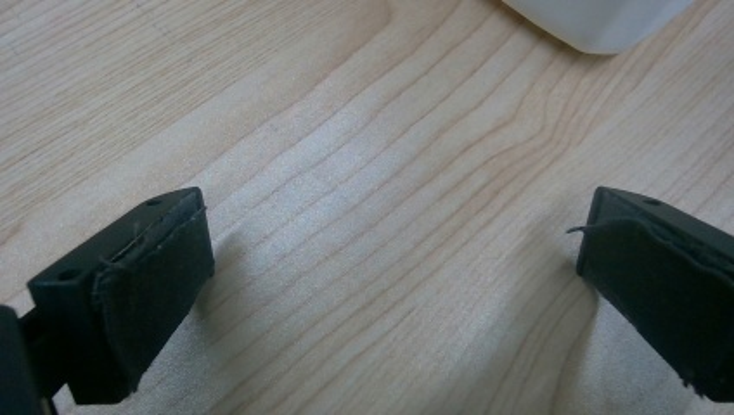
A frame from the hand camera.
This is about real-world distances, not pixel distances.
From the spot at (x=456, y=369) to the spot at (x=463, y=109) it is 3.5 in.
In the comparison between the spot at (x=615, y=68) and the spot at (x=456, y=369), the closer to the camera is the spot at (x=456, y=369).
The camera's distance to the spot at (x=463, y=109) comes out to 5.5 in.
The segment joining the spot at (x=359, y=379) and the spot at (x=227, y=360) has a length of 1.5 in.
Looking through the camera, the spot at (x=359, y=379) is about 4.3 in away.
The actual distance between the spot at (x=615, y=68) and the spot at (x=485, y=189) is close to 3.1 in.
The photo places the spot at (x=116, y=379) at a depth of 2.3 in.
